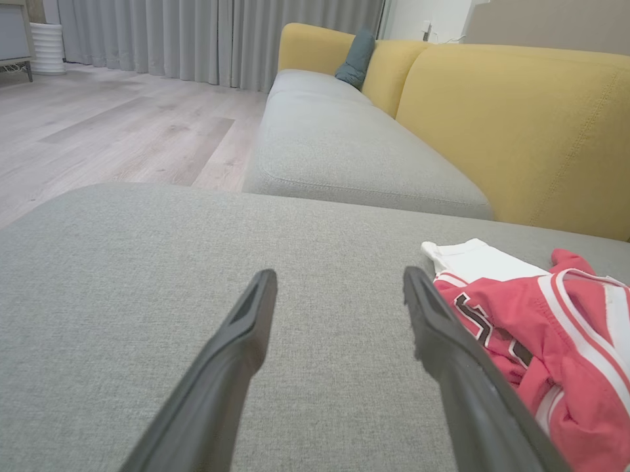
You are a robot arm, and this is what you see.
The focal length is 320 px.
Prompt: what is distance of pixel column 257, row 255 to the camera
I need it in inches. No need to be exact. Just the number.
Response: 13

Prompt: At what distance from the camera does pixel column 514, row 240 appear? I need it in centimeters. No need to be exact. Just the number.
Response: 44

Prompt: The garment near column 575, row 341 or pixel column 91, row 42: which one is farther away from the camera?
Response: pixel column 91, row 42

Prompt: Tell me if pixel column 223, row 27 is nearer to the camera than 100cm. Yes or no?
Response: no

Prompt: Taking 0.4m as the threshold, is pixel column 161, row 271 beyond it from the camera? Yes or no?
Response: no

